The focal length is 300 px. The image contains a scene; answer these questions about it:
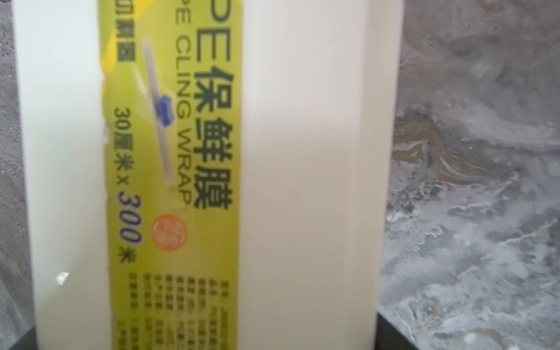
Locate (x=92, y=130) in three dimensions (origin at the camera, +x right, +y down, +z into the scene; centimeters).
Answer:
(-3.9, -0.8, 5.4)

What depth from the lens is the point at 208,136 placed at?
0.058 meters

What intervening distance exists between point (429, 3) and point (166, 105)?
0.133 m

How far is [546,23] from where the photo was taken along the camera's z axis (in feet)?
0.470

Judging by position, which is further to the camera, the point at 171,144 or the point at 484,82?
the point at 484,82

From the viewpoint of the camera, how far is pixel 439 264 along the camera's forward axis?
0.536 ft

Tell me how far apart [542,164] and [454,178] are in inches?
1.27

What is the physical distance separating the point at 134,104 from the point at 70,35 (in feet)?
0.060

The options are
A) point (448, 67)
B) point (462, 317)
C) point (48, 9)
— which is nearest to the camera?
point (48, 9)

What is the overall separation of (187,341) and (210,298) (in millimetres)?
11

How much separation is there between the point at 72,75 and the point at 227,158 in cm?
3.6

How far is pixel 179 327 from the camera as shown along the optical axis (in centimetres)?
6.5

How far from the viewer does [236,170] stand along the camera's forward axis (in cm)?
6.0

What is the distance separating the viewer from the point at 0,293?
172mm

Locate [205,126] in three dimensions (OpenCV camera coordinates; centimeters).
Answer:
(-1.5, -0.9, 5.8)

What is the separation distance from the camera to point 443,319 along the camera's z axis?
168 mm

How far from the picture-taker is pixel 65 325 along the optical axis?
61mm

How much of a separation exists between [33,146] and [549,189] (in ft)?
0.630

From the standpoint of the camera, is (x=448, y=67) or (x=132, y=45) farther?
(x=448, y=67)

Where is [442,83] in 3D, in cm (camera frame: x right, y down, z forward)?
(6.8, -3.8, 14.7)

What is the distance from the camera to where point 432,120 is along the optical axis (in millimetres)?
150

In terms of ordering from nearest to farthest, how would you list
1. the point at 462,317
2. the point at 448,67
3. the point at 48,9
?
the point at 48,9 → the point at 448,67 → the point at 462,317

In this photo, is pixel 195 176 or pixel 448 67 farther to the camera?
pixel 448 67
